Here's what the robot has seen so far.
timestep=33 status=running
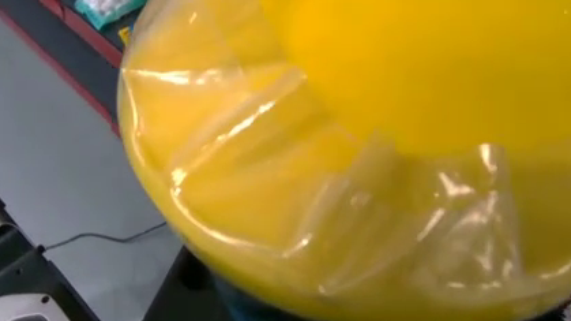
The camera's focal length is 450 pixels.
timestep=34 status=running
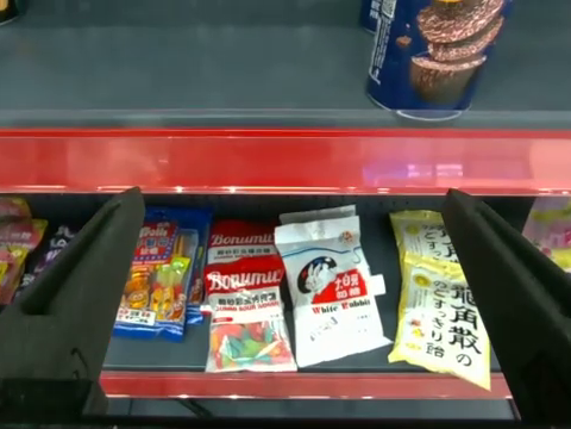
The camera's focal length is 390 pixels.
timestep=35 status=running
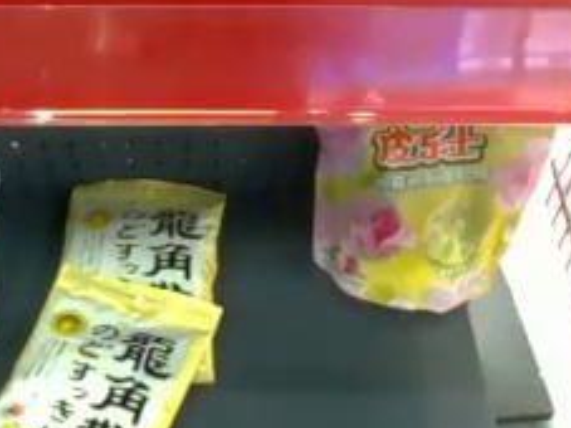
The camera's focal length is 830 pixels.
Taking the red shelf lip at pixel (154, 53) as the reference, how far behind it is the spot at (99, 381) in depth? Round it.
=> The spot at (99, 381) is 0.3 m farther back.
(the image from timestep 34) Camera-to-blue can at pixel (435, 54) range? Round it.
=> Looks like 0.2 m.
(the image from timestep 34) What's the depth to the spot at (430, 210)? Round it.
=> 0.7 m.
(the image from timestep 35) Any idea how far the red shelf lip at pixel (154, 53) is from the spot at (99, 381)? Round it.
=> Best guess: 0.4 m.
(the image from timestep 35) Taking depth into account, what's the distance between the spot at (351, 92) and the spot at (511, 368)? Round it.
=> They're about 1.0 m apart.
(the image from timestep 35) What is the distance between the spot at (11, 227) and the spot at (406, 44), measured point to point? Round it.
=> Estimated: 0.5 m.
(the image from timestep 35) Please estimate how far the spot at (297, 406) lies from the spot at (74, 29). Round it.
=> That's roughly 0.4 m.
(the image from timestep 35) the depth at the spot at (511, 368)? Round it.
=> Roughly 1.2 m from the viewpoint.
